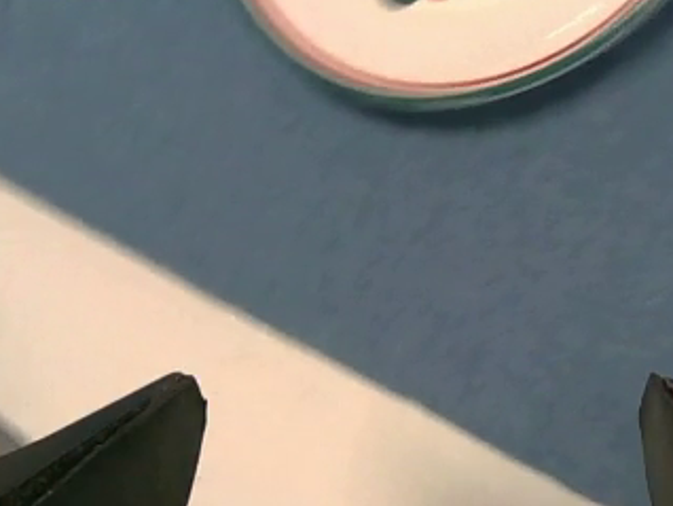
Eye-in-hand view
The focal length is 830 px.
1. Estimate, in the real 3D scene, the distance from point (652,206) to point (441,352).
around 3.4 inches
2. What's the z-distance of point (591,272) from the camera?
around 10.0 inches
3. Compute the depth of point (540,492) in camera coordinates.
around 10.2 inches
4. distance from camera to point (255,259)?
around 12.8 inches
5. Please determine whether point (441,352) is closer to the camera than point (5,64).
yes
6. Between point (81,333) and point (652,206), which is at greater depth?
point (81,333)
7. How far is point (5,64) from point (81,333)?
around 5.1 inches
